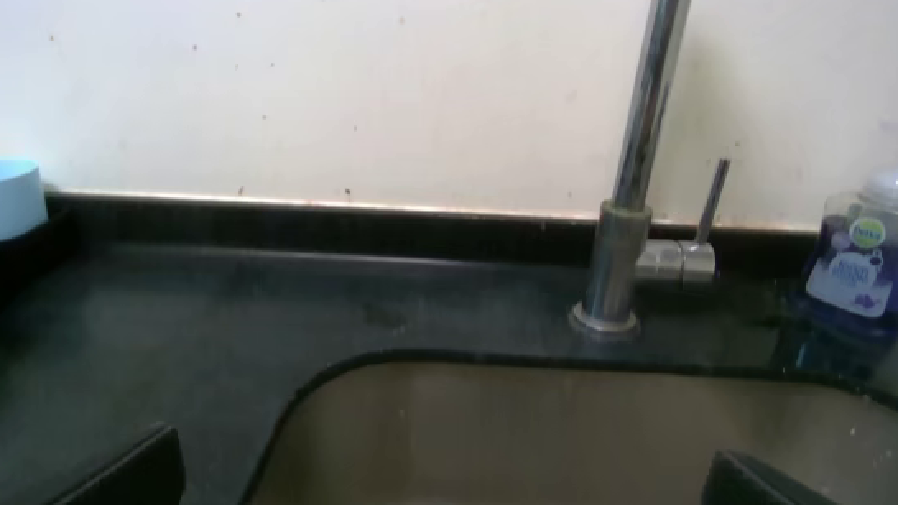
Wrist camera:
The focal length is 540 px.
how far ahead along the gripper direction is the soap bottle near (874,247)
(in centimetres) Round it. 29 centimetres
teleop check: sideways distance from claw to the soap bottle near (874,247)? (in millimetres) Right by 294 millimetres
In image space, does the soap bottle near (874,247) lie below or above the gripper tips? Above
